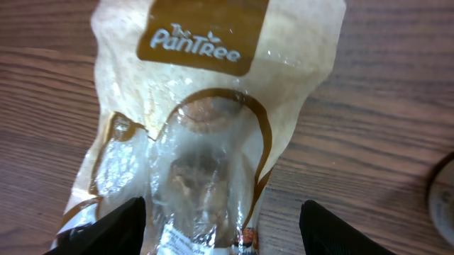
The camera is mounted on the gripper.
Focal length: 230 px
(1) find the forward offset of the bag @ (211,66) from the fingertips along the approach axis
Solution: The fingertips would draw level with the bag @ (211,66) after a forward move of 0.057 m.
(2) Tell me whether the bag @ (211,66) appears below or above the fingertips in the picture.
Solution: In the picture, the bag @ (211,66) is above the fingertips.
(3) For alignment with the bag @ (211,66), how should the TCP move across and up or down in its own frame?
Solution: To center the bag @ (211,66) on the tool axis, the gripper moves 0.008 m to the left and 0.048 m up.
